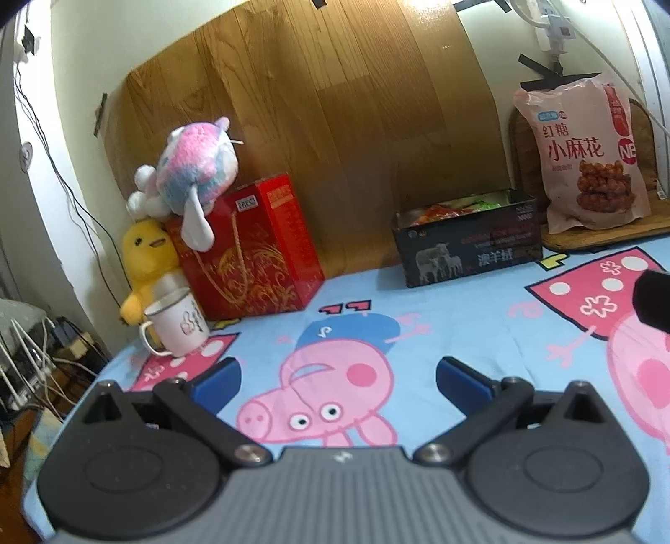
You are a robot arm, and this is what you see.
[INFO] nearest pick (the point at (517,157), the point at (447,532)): The point at (447,532)
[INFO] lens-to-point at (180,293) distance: 46.7 cm
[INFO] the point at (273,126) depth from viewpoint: 46.2 cm
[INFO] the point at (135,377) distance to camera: 41.1 cm
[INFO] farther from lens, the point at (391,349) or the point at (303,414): The point at (391,349)
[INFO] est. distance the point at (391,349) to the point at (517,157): 38.9 cm
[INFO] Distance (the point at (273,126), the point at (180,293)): 31.7 cm
